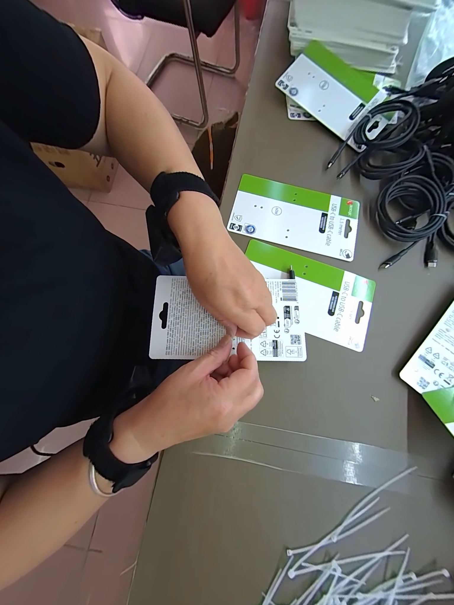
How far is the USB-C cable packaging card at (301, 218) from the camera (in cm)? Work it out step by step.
Opposite edges: (233, 201), (357, 231)
Real size ≈ 18.4 cm
Size in pixels = √((357 − 233)² + (231 − 201)²) = 128 px
Focal length ≈ 200 px
Depth = focal length × real size ÷ size in pixels = 200 × 18.4 ÷ 128 = 28.7 cm
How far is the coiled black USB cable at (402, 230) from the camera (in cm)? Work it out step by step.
Opposite edges: (398, 177), (398, 260)
Real size ≈ 11.4 cm
Size in pixels = 260 − 177 = 83 px
Depth = focal length × real size ÷ size in pixels = 200 × 11.4 ÷ 83 = 27.5 cm
